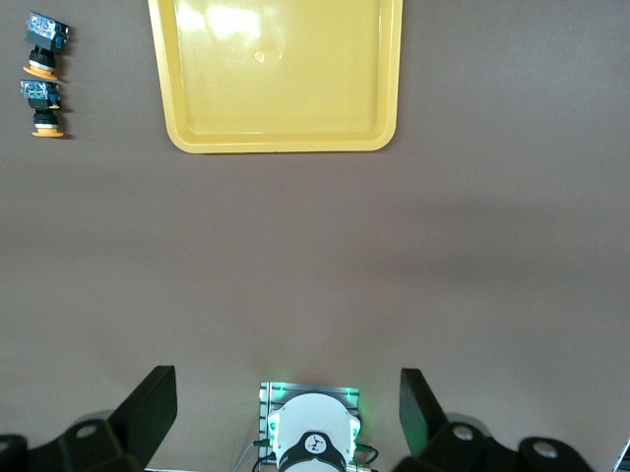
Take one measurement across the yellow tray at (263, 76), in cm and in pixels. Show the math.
Physical span ≈ 33.4 cm
Edge pixels: (159, 76), (398, 76)
Apparent span = 398 - 159 = 239 px
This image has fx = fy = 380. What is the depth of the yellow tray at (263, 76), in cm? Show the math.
Distance = focal length · physical span / apparent span = 380 · 33.4 / 239 = 53.1 cm
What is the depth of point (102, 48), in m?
0.545
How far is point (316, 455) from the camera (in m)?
0.629
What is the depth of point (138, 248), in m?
0.656
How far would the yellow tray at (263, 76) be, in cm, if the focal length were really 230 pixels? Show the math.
Distance = focal length · physical span / apparent span = 230 · 33.4 / 239 = 32.1 cm
